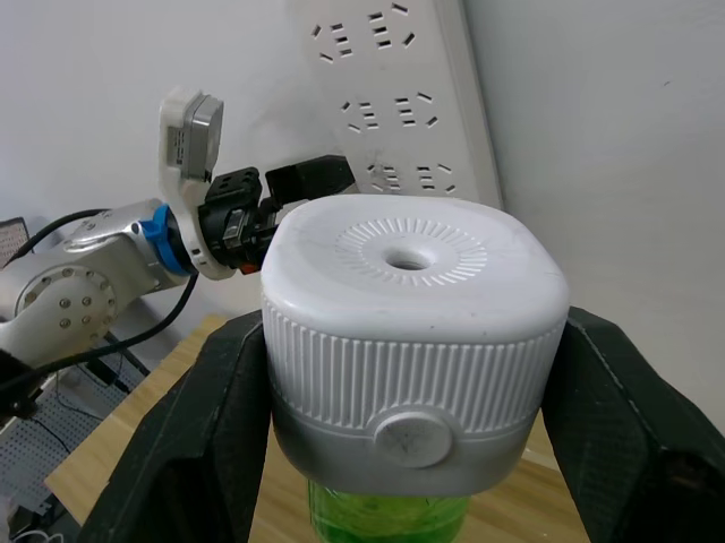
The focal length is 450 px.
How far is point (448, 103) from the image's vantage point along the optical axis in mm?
212

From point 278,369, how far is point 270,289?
0.014m

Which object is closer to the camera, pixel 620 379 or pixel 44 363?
pixel 620 379

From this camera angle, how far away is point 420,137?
23.1cm

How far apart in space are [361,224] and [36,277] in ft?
0.759

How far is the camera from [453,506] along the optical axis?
93mm

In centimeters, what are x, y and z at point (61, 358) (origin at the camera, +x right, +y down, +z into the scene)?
(-17.0, 5.0, 24.7)

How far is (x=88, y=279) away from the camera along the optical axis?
0.254 metres

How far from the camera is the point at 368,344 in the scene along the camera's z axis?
66 millimetres

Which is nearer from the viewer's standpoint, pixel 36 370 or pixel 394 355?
pixel 394 355

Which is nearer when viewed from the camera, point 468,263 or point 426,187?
point 468,263

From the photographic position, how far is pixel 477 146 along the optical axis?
8.97 inches

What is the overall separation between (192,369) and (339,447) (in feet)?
0.093

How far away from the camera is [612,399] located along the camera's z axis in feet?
0.214

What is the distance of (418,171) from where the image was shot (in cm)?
24.8

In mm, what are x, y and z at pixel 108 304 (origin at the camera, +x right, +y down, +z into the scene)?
(-152, 21, 263)

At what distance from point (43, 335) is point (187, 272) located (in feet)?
0.277
